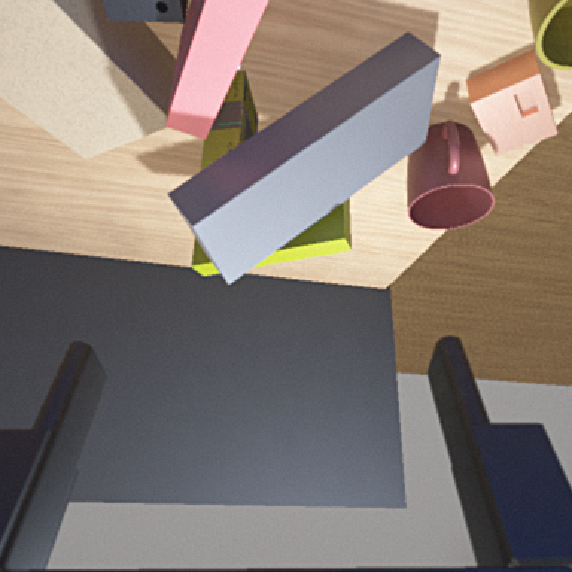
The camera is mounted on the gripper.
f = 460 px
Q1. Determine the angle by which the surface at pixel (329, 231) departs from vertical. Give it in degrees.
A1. 0

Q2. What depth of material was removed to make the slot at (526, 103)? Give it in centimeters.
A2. 0.7

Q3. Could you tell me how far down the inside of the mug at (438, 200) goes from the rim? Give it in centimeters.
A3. 8.5

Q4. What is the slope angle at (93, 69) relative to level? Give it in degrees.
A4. 0

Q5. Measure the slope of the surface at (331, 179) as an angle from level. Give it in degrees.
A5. 38

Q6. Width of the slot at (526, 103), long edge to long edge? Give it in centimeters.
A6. 1.5

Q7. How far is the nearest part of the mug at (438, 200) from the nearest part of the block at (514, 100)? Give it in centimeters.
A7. 1.1

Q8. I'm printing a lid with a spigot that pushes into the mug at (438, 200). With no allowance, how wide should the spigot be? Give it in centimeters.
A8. 8.7

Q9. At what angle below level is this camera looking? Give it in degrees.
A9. 24

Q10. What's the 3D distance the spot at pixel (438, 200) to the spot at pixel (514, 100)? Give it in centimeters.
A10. 14.4

